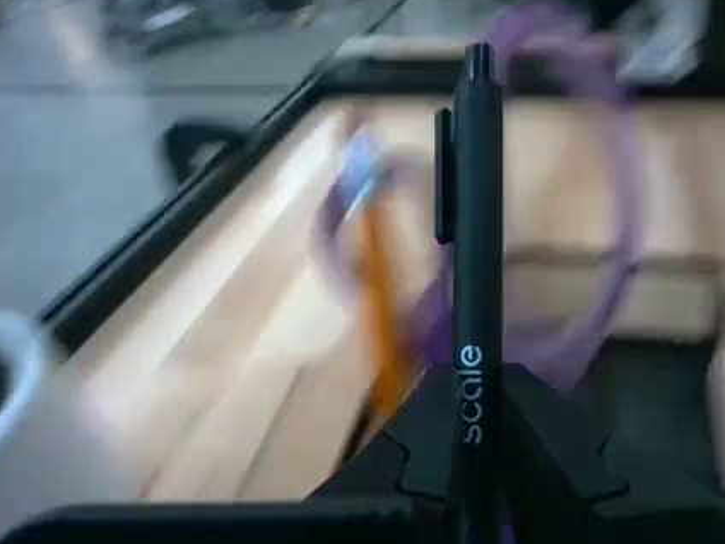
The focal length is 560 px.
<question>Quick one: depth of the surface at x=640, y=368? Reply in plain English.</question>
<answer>The surface at x=640, y=368 lies at roughly 26.7 centimeters from the camera.</answer>
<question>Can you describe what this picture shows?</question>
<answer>A black pen marked "scale" is held upright in a dark gripper, with a blurry wooden surface, a purple cord and an orange object behind it.</answer>
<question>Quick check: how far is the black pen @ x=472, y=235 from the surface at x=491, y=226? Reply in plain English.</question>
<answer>A straight line from the black pen @ x=472, y=235 to the surface at x=491, y=226 would be 0.4 centimeters long.</answer>
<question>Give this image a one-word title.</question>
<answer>Pen</answer>
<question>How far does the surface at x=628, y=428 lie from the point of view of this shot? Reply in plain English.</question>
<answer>Looking through the camera, the surface at x=628, y=428 is about 24.0 centimeters away.</answer>
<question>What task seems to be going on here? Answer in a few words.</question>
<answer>Moving a gripped pen</answer>
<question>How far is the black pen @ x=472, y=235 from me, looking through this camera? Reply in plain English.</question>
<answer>The scene depth at the black pen @ x=472, y=235 is 9.9 centimeters.</answer>
